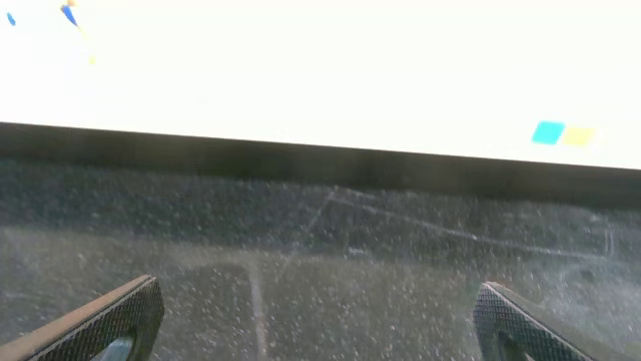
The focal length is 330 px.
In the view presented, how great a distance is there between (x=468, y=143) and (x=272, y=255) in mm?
202

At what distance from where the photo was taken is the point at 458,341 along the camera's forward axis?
9.34 inches

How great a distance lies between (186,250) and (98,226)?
0.319 feet

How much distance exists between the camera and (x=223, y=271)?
0.919 ft

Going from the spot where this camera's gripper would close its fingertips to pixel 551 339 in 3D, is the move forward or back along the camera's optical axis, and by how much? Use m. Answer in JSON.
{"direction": "back", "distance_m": 0.031}

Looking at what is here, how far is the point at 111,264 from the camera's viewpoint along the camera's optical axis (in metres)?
0.280

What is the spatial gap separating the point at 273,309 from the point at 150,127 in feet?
0.666

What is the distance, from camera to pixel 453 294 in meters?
0.269

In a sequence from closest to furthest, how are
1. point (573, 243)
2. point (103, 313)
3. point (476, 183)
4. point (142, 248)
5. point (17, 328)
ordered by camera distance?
point (103, 313), point (17, 328), point (142, 248), point (573, 243), point (476, 183)

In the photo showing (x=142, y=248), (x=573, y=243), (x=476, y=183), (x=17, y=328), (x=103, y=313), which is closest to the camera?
(x=103, y=313)

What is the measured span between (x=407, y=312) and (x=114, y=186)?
0.332 m

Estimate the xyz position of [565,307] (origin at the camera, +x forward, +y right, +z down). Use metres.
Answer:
(0.264, 0.200, 0.100)

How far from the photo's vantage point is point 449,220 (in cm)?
34.2

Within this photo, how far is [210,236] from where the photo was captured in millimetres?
312

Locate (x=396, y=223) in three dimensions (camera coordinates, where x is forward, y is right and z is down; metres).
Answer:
(0.335, 0.079, 0.040)

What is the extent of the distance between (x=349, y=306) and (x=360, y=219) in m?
0.103

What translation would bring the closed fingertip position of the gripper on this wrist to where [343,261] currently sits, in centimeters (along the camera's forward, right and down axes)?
(19.4, 2.1, 3.9)

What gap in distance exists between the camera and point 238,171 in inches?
15.65

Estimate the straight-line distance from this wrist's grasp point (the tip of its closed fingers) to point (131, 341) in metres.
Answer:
0.052

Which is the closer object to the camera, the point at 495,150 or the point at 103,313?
the point at 103,313

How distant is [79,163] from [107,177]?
0.183ft

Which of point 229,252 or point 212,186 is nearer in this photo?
point 229,252

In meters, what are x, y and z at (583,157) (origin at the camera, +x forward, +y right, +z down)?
(0.296, 0.241, -0.023)

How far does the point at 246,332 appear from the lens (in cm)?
23.7

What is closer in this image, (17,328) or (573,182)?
(17,328)

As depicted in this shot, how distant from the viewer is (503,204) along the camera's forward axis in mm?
367

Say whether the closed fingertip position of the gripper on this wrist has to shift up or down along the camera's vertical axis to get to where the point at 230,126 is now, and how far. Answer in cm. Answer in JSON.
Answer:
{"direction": "up", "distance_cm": 8.3}
